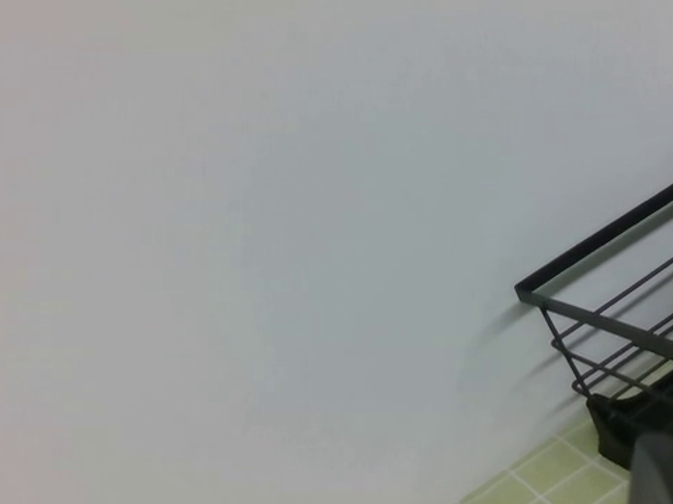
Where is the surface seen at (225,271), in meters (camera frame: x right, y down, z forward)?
(-0.068, 0.012, 0.521)

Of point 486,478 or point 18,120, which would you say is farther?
point 486,478

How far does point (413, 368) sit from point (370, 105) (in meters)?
0.187

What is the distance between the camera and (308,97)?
513 mm

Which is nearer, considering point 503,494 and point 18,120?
point 18,120

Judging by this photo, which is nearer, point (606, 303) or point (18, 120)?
point (18, 120)

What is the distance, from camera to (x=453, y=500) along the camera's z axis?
0.634 meters

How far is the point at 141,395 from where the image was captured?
52.2cm

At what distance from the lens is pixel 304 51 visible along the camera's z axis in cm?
50.6

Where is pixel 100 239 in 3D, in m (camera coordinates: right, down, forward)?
(-0.134, -0.007, 0.488)

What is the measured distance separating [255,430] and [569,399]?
25.4cm

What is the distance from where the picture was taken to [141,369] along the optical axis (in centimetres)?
51.7

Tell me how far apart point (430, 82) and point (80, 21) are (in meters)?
0.212

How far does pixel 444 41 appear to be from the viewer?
0.540 metres

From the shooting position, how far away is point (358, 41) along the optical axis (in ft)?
1.699

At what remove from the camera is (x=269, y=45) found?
1.630 ft

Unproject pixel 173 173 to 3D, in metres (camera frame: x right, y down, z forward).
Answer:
(-0.094, -0.045, 0.494)

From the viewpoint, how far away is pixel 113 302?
500 millimetres

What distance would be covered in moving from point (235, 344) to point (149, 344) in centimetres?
5.3

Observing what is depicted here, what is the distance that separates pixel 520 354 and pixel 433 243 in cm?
12.1

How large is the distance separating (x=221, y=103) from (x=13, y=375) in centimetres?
19.6
